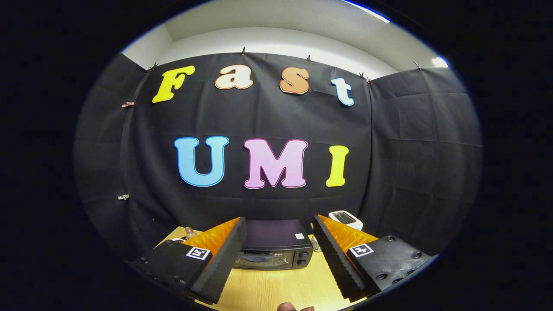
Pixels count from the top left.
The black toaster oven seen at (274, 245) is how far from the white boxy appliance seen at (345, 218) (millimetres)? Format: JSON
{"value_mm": 456}
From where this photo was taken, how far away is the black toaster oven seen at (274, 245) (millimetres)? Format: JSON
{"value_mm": 431}
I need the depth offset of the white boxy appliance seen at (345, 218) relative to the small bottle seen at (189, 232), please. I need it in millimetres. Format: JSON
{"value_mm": 247}
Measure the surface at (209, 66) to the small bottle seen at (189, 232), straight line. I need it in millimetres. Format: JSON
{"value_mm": 1145}
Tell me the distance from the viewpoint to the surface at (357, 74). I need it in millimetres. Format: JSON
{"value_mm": 891}
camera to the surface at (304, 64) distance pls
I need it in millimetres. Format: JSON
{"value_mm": 799}
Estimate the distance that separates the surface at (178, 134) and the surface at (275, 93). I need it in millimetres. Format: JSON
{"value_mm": 654}
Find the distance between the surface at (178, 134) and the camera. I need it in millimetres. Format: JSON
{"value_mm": 654}
